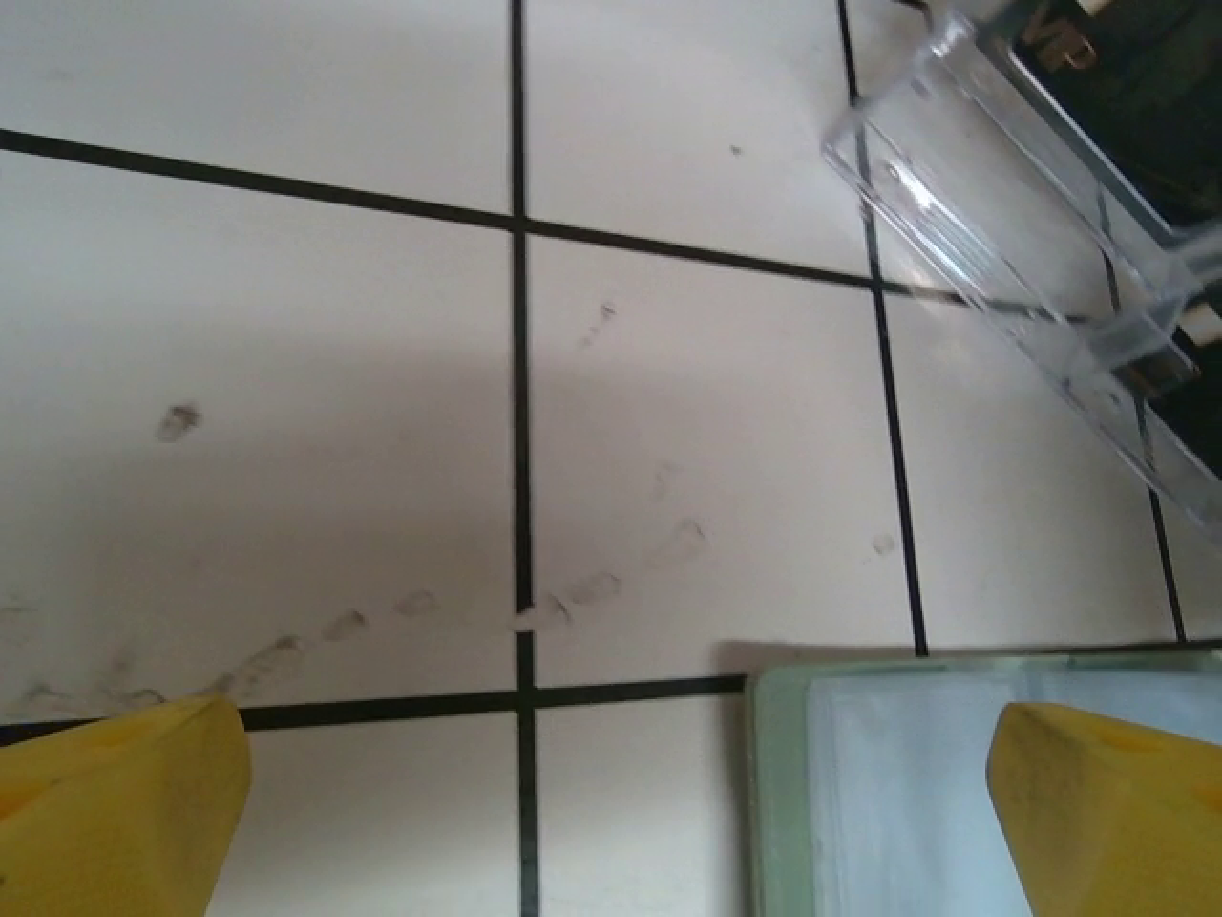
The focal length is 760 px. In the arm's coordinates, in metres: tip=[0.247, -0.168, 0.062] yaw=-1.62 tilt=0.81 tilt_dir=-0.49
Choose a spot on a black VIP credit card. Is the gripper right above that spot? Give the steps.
Black VIP credit card: at (1131, 67)
Going straight down, the gripper lands at: (498, 710)
Error right in the image ≈ 0.142 m
Error up in the image ≈ 0.152 m
Image right, in the arm's axes = (cos(yaw), sin(yaw)) = (cos(-1.62), sin(-1.62)) = (-0.049, -0.999)
Image up, in the arm's axes = (-sin(yaw), cos(yaw)) = (0.999, -0.049)
Move = error right × image right + error up × image up = 0.142 × (-0.049, -0.999) + 0.152 × (0.999, -0.049) = (0.145, -0.149) m
Target = tip + move = (0.247, -0.168) + (0.145, -0.149) = (0.392, -0.317) m
Distance to move = √(0.145² + (-0.149)²) = 0.208 m
Lined up (within 0.02 m)? 0.208 ≥ 0.02, so no
